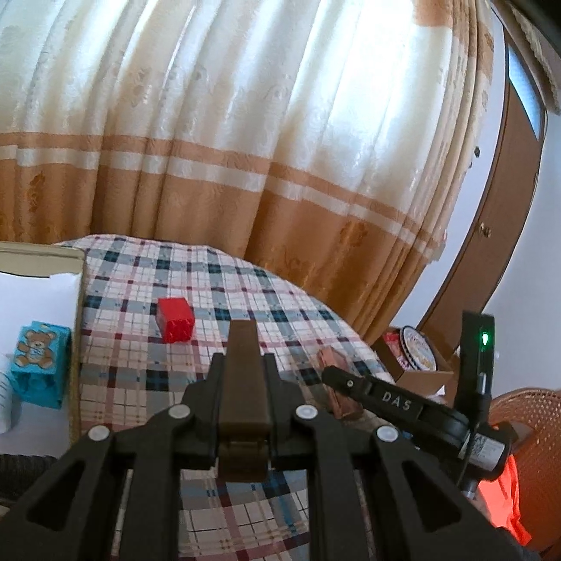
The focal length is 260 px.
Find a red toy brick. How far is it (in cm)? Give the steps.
Location: (175, 314)
Edges: (174, 297), (176, 341)
Apparent span = sqrt((176 - 174)**2 + (341 - 297)**2) = 44 px
Actual span ~ 4.7 cm
Distance = focal length * actual span / apparent span = 260 * 4.7 / 44 = 27.8 cm
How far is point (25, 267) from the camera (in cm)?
24.5
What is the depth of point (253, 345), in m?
0.121
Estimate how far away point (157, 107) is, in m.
0.359
